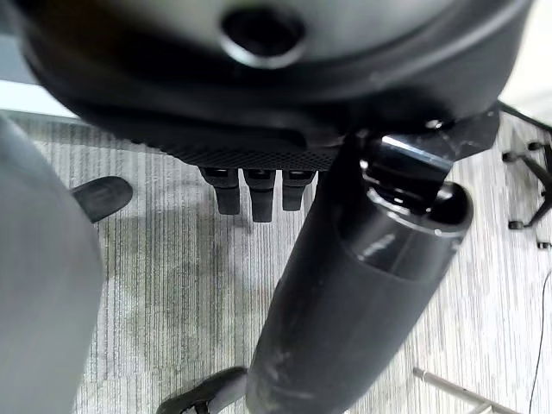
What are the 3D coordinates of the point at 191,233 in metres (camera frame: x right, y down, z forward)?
(-0.233, 0.038, 0.627)

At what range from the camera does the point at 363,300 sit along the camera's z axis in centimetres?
6.8

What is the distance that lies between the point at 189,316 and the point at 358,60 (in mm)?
672

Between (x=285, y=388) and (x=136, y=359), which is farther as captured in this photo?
(x=136, y=359)

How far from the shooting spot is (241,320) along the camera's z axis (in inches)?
26.33

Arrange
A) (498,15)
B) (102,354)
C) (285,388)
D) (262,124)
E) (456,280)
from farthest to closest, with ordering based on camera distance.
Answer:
1. (456,280)
2. (102,354)
3. (285,388)
4. (262,124)
5. (498,15)

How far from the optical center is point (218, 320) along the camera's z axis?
0.644m

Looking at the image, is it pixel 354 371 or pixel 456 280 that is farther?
pixel 456 280

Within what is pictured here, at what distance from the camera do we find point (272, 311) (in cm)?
9.3

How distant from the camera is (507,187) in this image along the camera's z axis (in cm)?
122.4

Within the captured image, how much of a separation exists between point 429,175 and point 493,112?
0.073 feet

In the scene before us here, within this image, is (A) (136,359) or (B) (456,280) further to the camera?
(B) (456,280)

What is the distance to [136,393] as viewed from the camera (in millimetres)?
557

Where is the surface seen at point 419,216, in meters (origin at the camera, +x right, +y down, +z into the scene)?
(0.031, 0.000, 0.061)

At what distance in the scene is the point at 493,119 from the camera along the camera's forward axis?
6.3 centimetres

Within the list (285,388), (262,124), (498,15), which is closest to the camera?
(498,15)

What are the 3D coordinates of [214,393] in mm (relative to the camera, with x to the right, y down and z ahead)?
(-175, 416, 618)

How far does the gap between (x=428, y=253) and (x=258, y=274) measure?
2.171 feet

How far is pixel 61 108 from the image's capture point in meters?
0.406

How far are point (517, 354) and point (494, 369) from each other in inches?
7.64

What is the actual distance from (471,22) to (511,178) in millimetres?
1591

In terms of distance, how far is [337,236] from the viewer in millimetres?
66
